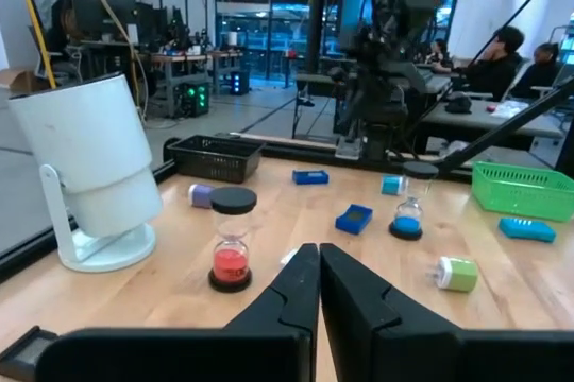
Operator: How far are the pincers' tips from the red-sand hourglass located at (232, 200)? Tell me briefly.
Robot: 216 millimeters, roughly.
